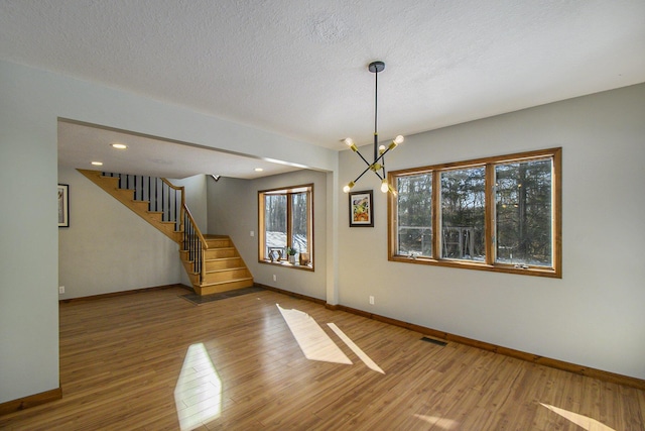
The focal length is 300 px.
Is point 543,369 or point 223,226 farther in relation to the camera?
point 223,226

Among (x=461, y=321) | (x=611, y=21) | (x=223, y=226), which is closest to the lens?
(x=611, y=21)

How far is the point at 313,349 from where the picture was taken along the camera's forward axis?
137 inches

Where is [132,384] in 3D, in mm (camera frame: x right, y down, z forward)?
(-1763, 1562, 2754)

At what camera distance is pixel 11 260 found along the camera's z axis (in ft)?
7.38

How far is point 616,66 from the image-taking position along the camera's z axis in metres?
2.31

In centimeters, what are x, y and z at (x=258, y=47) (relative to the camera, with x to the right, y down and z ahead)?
(-44, -114, 202)

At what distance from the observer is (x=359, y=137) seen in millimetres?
4207

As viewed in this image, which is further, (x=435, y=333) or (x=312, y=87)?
(x=435, y=333)

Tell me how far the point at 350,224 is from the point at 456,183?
1728 mm

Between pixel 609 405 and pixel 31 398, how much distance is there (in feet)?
15.1

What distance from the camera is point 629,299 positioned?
8.71 ft

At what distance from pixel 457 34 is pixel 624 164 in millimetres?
2144

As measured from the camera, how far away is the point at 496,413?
232 cm

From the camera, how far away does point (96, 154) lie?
4.54m

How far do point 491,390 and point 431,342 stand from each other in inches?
40.7

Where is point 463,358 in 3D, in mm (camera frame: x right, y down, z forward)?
(1530, 1558, 3230)

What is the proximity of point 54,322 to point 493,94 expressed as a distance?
4.33 m

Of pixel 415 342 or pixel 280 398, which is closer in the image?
pixel 280 398

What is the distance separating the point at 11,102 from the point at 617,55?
14.7 ft

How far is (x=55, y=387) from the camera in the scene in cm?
246

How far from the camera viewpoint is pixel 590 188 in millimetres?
2844

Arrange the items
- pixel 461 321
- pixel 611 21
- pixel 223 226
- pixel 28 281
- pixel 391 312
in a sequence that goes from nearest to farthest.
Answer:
1. pixel 611 21
2. pixel 28 281
3. pixel 461 321
4. pixel 391 312
5. pixel 223 226
